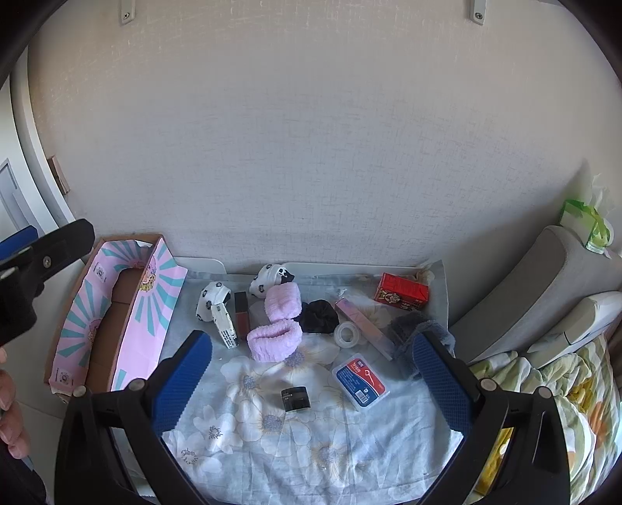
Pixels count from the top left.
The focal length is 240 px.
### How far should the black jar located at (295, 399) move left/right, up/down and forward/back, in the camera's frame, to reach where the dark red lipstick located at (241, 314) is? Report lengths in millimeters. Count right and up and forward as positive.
-89, 103, 81

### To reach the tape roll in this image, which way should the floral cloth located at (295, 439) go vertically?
up

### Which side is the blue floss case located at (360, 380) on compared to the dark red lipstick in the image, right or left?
right

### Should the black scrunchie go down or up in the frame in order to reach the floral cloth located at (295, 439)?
down

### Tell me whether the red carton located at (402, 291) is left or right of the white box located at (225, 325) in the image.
right

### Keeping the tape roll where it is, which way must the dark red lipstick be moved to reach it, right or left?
right

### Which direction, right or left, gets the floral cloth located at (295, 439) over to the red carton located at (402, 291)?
right

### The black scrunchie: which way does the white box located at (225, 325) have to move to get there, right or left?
right

